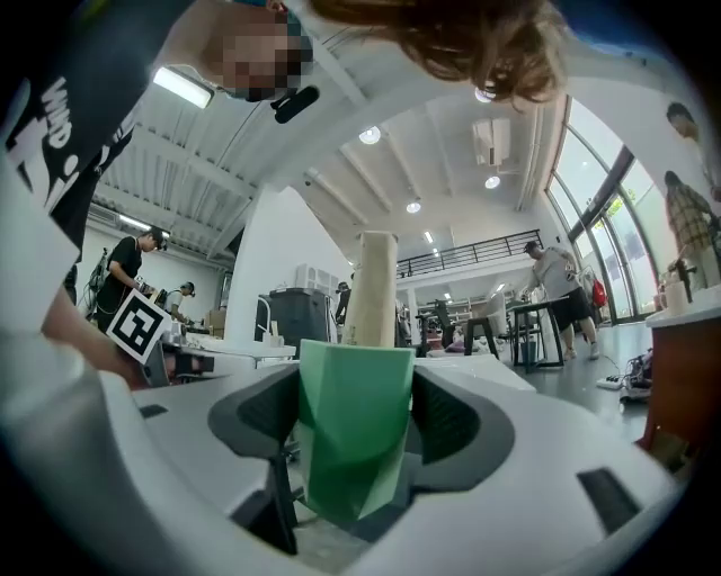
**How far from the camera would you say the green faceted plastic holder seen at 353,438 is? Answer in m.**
0.08

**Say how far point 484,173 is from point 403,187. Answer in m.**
2.61

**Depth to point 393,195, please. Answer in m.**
5.47

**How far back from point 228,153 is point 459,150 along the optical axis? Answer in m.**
1.98

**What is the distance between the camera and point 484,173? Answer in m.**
3.88

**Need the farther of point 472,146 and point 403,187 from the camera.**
point 403,187

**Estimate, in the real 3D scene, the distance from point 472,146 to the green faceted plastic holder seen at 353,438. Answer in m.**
5.74

